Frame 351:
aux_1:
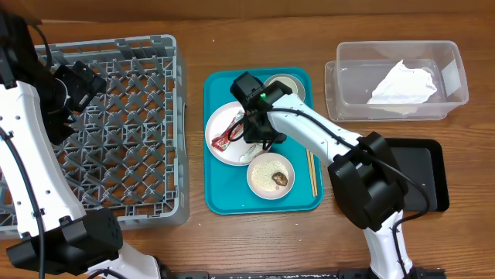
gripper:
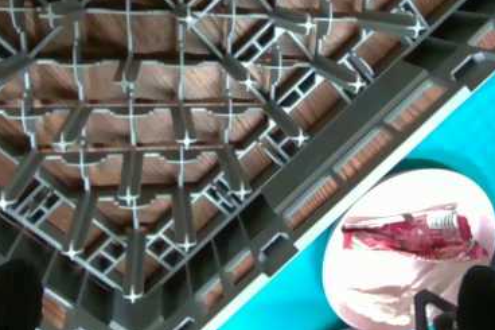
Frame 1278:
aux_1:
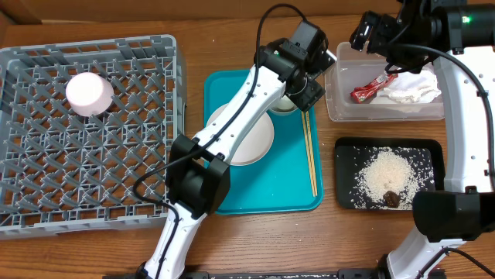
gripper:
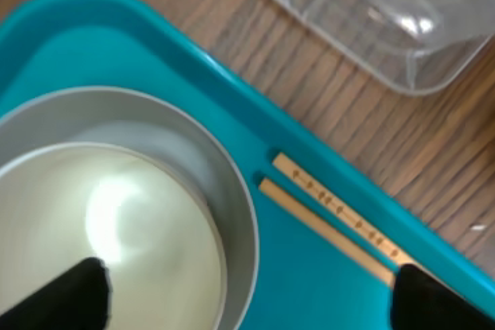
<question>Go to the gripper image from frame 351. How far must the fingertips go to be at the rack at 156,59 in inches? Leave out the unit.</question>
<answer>10.4</answer>
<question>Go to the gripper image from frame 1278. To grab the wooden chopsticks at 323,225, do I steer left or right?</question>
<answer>right</answer>
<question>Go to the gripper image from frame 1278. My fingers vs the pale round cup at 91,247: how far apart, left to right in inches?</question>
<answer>left 3.0</answer>
